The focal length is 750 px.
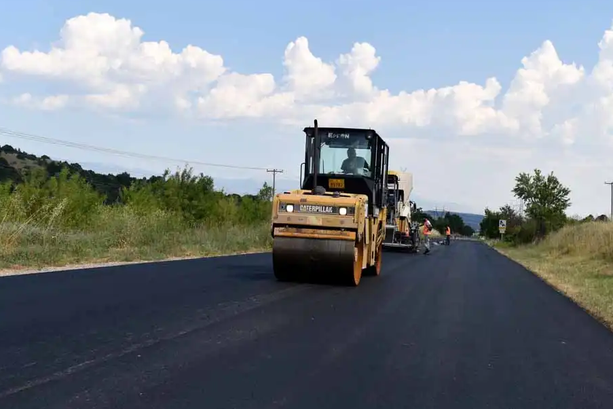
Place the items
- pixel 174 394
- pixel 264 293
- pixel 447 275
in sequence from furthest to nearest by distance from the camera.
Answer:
1. pixel 447 275
2. pixel 264 293
3. pixel 174 394

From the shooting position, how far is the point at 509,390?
6.85m

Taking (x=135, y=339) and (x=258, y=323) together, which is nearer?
(x=135, y=339)

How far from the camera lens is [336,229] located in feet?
50.4

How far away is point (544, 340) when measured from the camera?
1006 cm

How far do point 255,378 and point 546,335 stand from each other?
17.2 feet

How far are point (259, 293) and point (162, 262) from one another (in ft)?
26.8

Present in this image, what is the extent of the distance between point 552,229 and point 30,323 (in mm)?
52963

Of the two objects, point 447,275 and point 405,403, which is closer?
point 405,403

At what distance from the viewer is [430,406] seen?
6167mm

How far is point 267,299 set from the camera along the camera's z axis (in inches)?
510

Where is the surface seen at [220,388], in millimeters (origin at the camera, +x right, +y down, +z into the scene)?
(-734, 1570, 6435)

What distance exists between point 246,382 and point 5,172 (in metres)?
70.8

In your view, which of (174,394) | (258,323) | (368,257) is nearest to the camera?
(174,394)

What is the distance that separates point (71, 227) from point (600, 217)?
3890 centimetres

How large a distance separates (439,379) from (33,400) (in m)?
3.67

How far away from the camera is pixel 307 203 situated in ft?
50.6

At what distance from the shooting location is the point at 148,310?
10.9m

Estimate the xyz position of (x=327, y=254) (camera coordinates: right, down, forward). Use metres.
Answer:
(0.43, 1.01, 15.25)

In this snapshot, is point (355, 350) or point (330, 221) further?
point (330, 221)

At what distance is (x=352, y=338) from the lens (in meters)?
9.38

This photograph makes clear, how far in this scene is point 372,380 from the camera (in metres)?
7.05

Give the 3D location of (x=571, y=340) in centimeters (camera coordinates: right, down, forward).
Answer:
(359, 185, 1010)
